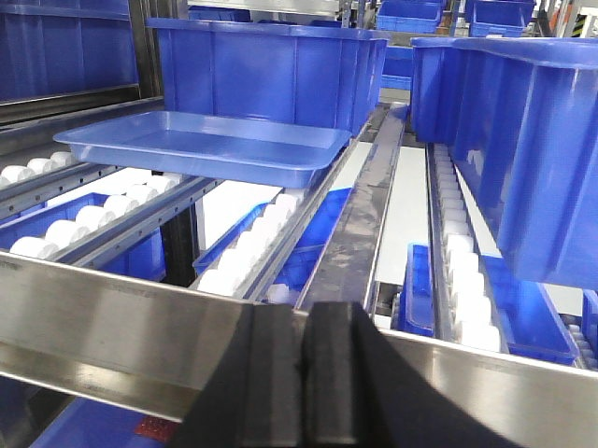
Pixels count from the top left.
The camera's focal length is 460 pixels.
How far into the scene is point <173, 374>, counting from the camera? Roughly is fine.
0.28 metres
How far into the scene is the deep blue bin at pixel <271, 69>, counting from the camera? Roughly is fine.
0.71 metres
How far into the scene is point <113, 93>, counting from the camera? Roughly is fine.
0.92 metres
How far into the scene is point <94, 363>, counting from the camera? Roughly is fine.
0.30 metres
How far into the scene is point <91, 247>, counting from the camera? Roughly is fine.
0.39 metres
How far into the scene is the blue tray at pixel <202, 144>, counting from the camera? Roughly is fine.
0.67 metres
